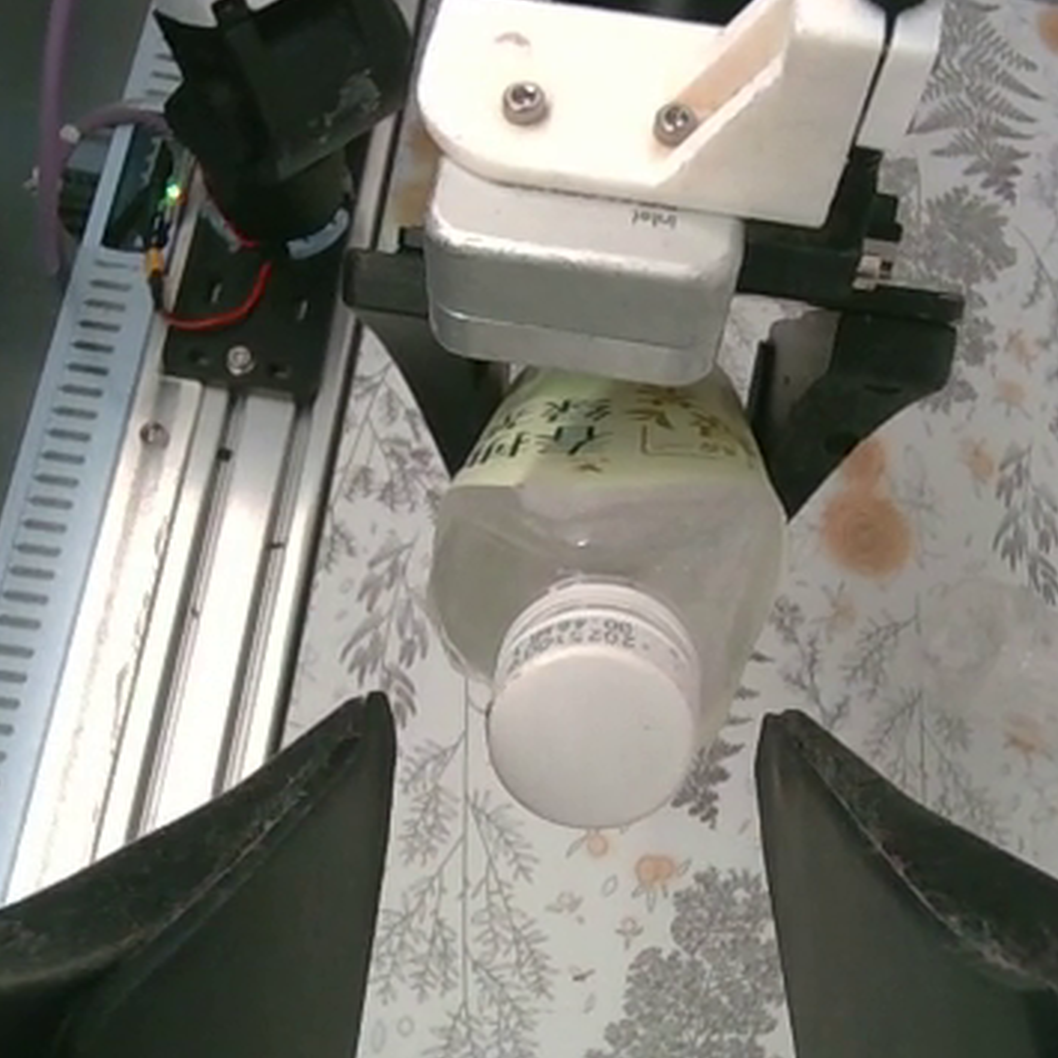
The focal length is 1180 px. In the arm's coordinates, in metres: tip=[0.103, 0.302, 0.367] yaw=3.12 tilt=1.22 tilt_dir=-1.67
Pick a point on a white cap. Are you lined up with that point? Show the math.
White cap: at (591, 728)
Spot straight below the gripper: (558, 749)
Gap right in the image: about 0.004 m
Gap up in the image: about 0.003 m
Image right, in the arm's axes = (cos(yaw), sin(yaw)) = (cos(3.12), sin(3.12)) = (-1.000, 0.022)
Image up, in the arm's axes = (-sin(yaw), cos(yaw)) = (-0.022, -1.000)
Move = gap right * image right + gap up * image up = 0.004 * (-1.000, 0.022) + 0.003 * (-0.022, -1.000) = (-0.004, -0.003) m
New position = tip + move = (0.103, 0.302) + (-0.004, -0.003) = (0.099, 0.299) m
Distance to move = sqrt((-0.004)^2 + (-0.003)^2) = 0.005 m
Lined up (within 0.02 m)? 0.005 < 0.02, so yes
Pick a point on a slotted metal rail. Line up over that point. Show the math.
Slotted metal rail: at (135, 588)
Spot straight below the gripper: (558, 749)
Gap right in the image: about -0.126 m
Gap up in the image: about 0.132 m
Image right, in the arm's axes = (cos(yaw), sin(yaw)) = (cos(3.12), sin(3.12)) = (-1.000, 0.022)
Image up, in the arm's axes = (-sin(yaw), cos(yaw)) = (-0.022, -1.000)
Move = gap right * image right + gap up * image up = -0.126 * (-1.000, 0.022) + 0.132 * (-0.022, -1.000) = (0.123, -0.135) m
New position = tip + move = (0.103, 0.302) + (0.123, -0.135) = (0.226, 0.167) m
Distance to move = sqrt(0.123^2 + (-0.135)^2) = 0.183 m
Lined up before the move (within 0.02 m)? 0.183 >= 0.02, so no
